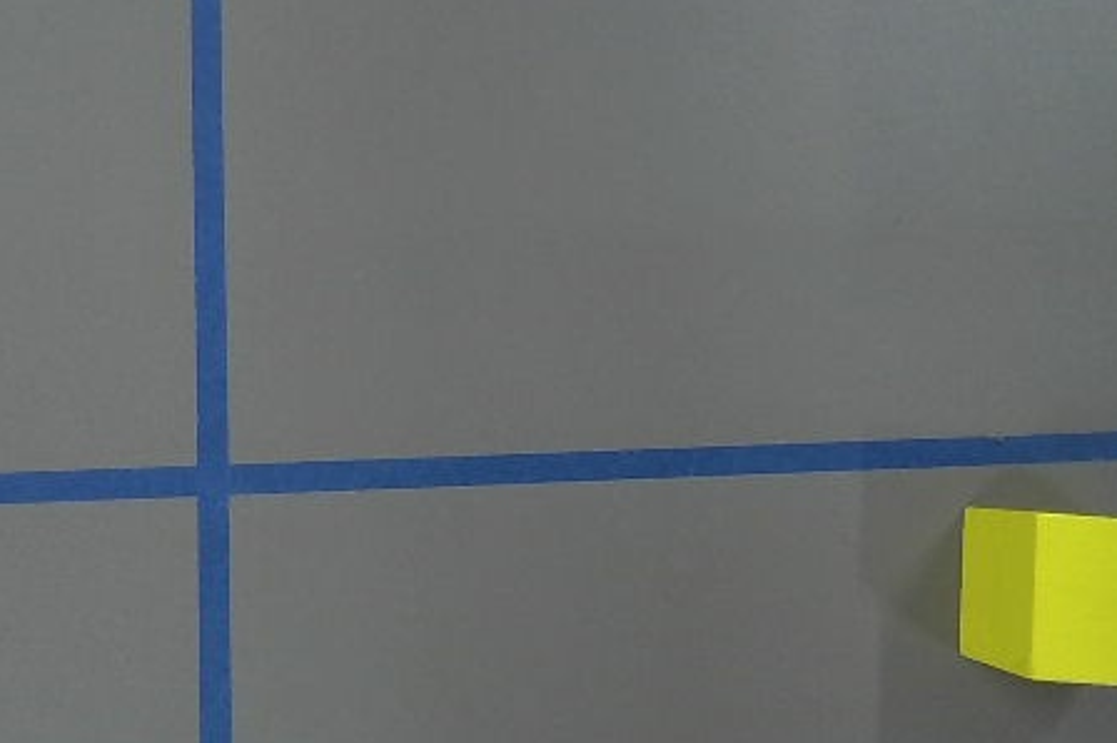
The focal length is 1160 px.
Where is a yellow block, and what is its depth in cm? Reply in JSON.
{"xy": [1070, 597], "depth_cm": 35.2}
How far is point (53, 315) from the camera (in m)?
0.38
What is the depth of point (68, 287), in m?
0.38
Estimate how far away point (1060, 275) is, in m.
0.41
